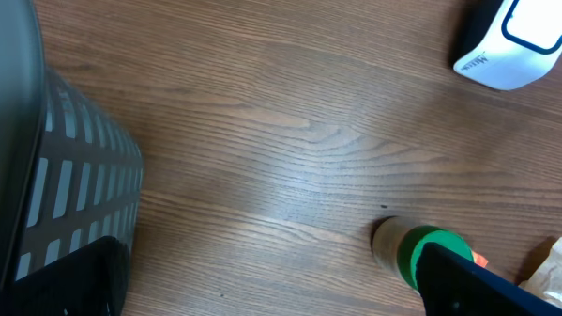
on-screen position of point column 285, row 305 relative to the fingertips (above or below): below
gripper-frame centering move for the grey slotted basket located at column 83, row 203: 107 millimeters to the left; 33 millimeters down
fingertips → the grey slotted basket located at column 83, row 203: 132 millimeters
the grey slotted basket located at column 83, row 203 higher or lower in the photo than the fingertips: higher
